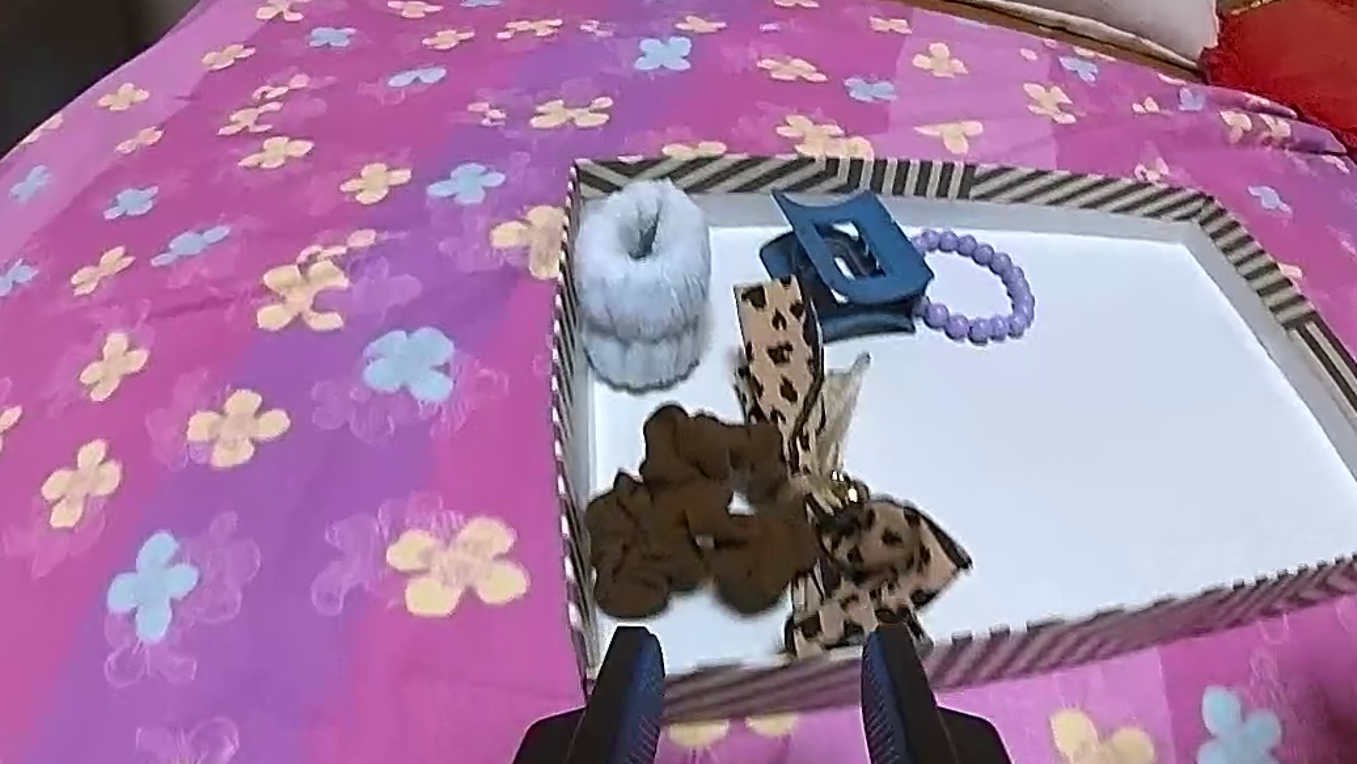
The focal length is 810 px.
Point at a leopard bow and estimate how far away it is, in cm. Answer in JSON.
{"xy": [858, 558], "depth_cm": 20.0}
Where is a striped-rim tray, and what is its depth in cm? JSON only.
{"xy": [1224, 404], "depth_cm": 31.5}
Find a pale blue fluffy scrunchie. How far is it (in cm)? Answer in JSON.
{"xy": [635, 298], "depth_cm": 24.6}
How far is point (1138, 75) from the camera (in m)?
0.583
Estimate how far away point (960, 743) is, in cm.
9.0
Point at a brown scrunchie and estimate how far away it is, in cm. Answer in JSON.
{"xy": [693, 528], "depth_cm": 20.2}
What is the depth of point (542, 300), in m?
0.312
